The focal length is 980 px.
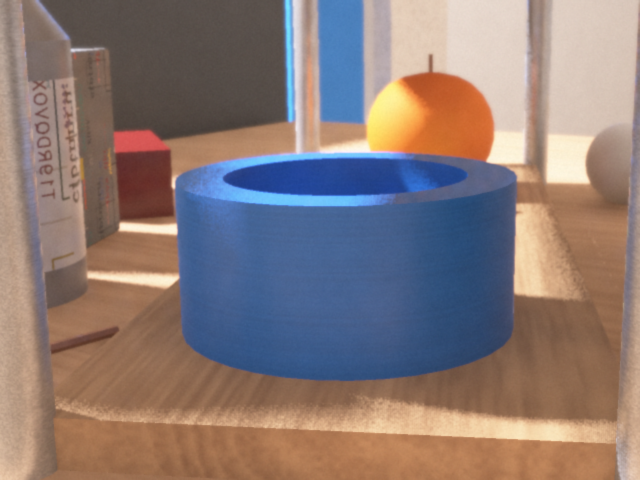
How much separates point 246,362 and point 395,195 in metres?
0.062

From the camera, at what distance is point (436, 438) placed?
0.229m

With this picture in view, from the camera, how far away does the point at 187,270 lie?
28.8 cm

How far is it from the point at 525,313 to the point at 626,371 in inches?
4.17

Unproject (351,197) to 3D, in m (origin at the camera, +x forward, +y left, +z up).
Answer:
(0.265, -0.009, 0.012)

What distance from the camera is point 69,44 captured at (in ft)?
1.275

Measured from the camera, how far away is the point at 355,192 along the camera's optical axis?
1.128 ft

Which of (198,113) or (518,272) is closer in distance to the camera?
(518,272)

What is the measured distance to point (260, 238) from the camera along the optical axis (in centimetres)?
26.1

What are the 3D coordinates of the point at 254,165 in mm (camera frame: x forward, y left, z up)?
(328, 22, 25)

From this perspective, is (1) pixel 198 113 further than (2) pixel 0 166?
Yes

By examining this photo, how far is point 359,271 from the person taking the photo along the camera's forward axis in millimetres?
257

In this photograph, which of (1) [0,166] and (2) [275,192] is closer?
(1) [0,166]

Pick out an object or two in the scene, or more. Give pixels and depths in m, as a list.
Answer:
- block (143,176): 0.554 m

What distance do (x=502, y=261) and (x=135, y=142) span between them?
355 millimetres

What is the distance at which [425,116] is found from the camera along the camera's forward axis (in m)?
0.513

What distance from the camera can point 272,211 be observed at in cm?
25.8
